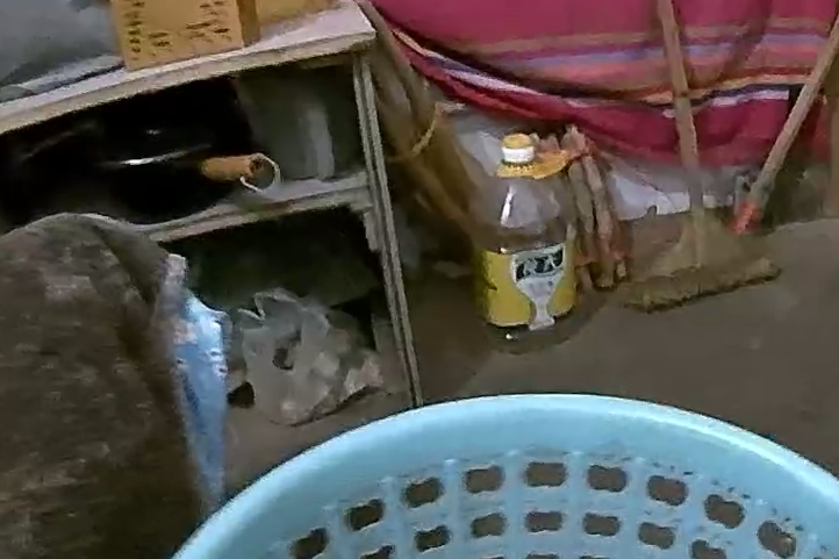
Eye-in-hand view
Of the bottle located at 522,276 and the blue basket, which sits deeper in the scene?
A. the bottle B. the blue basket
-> A. the bottle
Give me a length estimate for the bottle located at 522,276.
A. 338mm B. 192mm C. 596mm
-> A. 338mm
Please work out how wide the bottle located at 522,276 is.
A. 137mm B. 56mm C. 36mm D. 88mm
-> A. 137mm
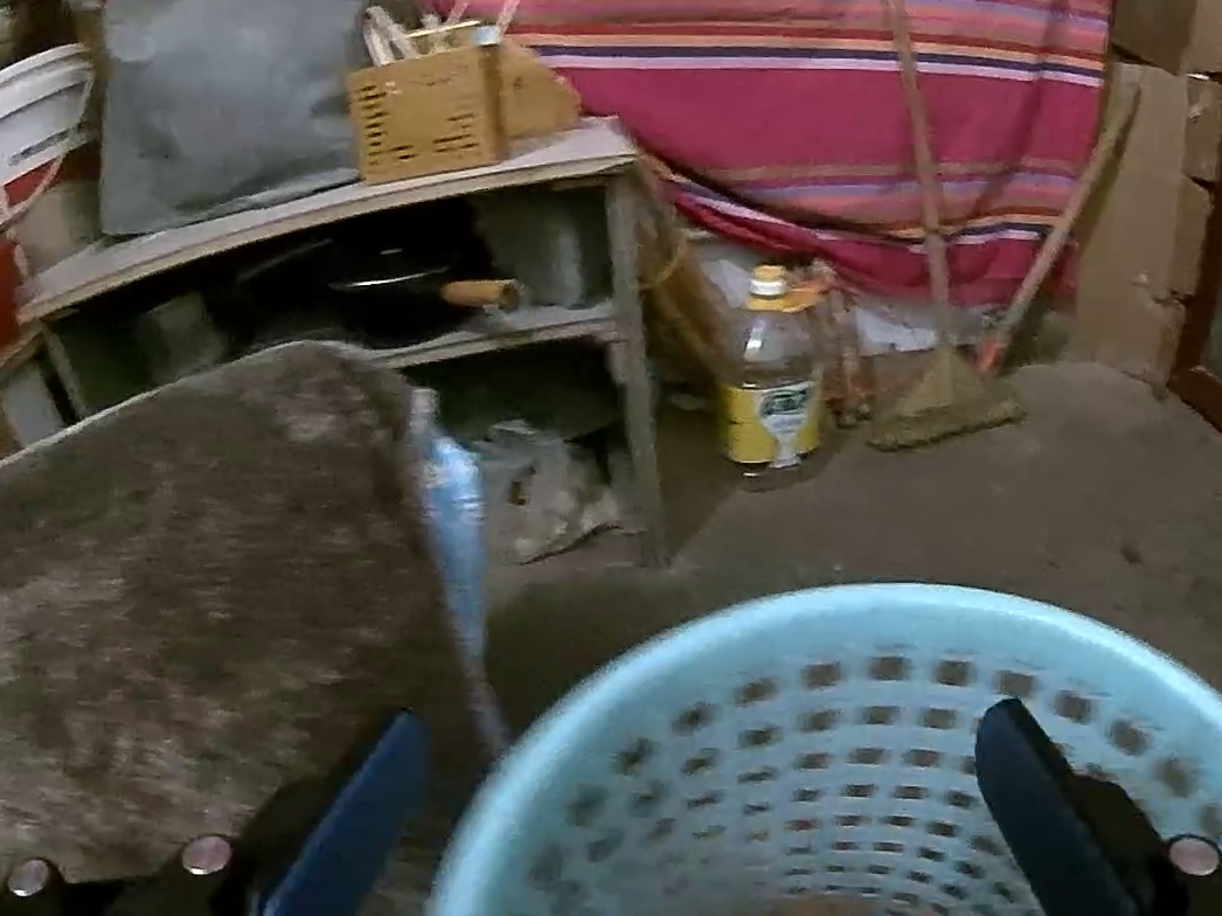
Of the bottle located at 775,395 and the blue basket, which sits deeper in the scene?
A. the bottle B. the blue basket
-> A. the bottle
